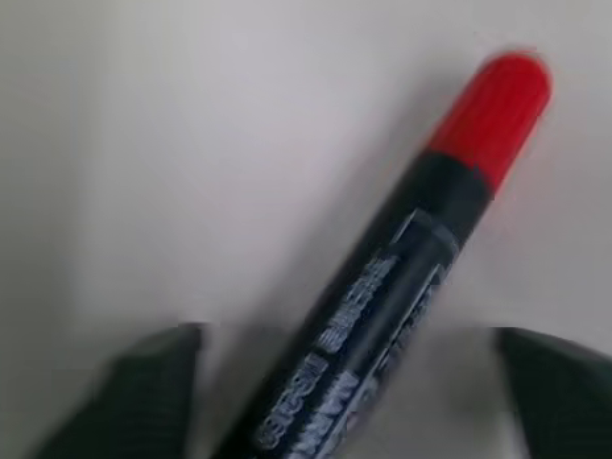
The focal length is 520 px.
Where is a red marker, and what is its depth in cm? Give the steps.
Position in the image: (321, 391)
Edges: (312, 310), (395, 364)
Apparent size = √((395 - 312)² + (364 - 310)²) = 99 px
Actual size ≈ 1.7 cm
Distance = focal length · actual size / apparent size = 520 · 1.7 / 99 = 8.9 cm
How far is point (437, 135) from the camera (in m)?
0.101
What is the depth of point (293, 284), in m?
0.105
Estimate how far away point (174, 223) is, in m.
0.107
